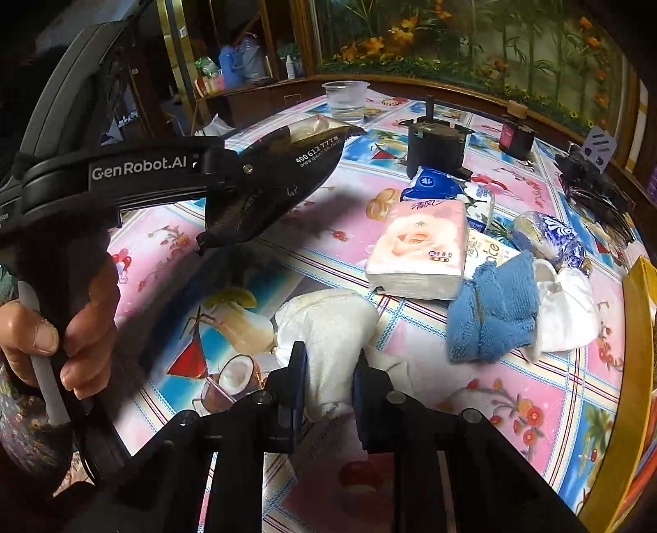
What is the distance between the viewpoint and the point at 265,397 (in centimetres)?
7.9

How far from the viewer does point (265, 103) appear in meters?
1.242

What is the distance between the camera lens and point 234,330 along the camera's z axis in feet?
0.491

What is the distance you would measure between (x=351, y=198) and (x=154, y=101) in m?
3.832

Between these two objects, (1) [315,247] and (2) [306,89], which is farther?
(2) [306,89]

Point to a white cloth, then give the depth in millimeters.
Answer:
[328,328], 114 millimeters

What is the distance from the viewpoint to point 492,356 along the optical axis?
10.2 cm

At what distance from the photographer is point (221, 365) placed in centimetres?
13.6

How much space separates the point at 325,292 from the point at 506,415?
0.417 ft

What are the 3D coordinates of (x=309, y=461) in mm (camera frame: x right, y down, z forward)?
(-7, 86, 100)

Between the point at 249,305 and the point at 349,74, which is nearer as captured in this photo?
the point at 249,305

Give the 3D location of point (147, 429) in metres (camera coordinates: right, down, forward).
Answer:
(-0.110, 0.092, 0.109)

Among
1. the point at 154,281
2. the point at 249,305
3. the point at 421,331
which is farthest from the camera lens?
the point at 154,281

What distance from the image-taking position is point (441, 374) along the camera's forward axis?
4.70 inches

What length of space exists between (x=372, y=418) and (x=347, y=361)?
0.111 ft

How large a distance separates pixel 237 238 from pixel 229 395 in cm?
8.9

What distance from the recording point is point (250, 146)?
0.123 m

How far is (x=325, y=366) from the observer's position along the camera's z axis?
10.2 centimetres
